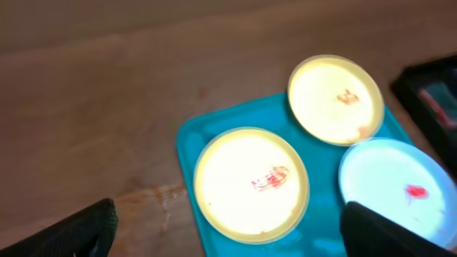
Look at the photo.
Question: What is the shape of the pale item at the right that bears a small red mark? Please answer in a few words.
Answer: Round

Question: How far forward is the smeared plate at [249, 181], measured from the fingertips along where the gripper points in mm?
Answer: Looks like 244 mm.

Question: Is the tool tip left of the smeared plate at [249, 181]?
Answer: yes

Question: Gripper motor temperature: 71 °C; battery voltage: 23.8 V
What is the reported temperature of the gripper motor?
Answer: The gripper motor temperature is reported as 71 °C.

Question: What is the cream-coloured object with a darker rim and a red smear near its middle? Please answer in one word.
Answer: Plate

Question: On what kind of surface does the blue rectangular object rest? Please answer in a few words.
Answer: A brown tabletop

